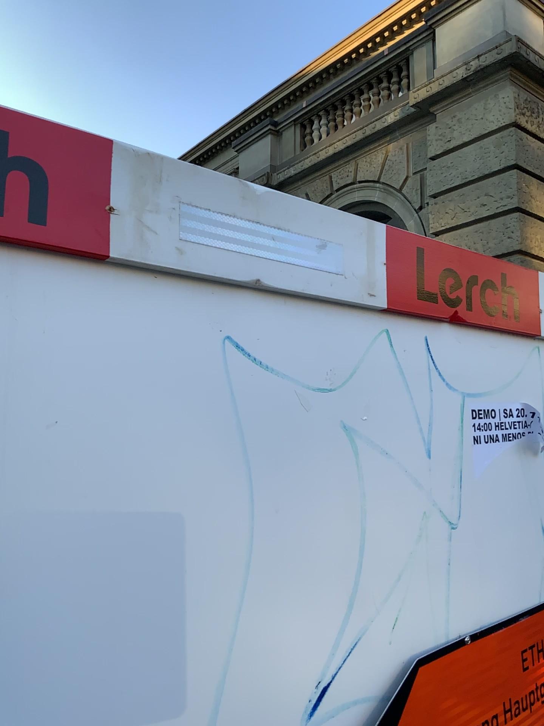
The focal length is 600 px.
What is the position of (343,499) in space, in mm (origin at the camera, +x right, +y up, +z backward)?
(113, -226, -947)

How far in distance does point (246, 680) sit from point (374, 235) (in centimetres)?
71

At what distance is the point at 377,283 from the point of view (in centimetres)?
102

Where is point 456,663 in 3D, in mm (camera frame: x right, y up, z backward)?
(321, -534, -1047)

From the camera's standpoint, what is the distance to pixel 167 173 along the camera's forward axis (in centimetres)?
77

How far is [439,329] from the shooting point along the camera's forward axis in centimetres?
116

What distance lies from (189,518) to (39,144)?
0.48 metres

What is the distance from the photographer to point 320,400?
3.09 feet

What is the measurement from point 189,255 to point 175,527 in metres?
0.35

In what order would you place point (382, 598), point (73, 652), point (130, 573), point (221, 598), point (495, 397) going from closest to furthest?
point (73, 652) < point (130, 573) < point (221, 598) < point (382, 598) < point (495, 397)

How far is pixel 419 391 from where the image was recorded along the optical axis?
1099mm

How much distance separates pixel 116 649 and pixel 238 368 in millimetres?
381

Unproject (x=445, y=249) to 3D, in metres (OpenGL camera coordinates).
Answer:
(0.33, 0.20, -1.15)

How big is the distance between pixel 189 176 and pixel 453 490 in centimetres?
74

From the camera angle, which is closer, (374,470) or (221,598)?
(221,598)

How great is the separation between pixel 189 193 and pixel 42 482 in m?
0.40

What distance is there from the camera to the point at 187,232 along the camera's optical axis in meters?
0.79

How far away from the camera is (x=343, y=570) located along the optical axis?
93 cm

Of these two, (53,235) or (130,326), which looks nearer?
(53,235)

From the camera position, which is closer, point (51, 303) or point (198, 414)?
point (51, 303)

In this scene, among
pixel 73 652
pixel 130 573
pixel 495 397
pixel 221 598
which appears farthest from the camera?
pixel 495 397

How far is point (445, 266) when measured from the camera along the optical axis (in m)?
1.16

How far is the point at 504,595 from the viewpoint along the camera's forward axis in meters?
1.19
